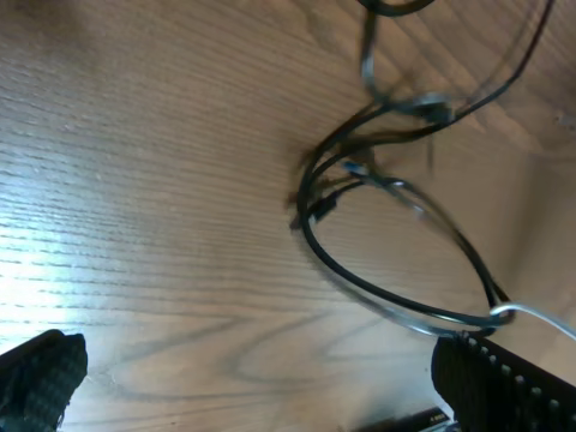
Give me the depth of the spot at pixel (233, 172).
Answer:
Approximately 0.214 meters
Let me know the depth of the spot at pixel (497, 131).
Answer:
Approximately 0.345 meters
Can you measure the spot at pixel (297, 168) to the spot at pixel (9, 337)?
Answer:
Approximately 0.178 meters
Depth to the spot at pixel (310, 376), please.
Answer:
Approximately 0.361 meters
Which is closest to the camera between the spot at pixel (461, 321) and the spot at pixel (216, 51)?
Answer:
The spot at pixel (216, 51)
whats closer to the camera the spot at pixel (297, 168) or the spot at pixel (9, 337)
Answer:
The spot at pixel (9, 337)
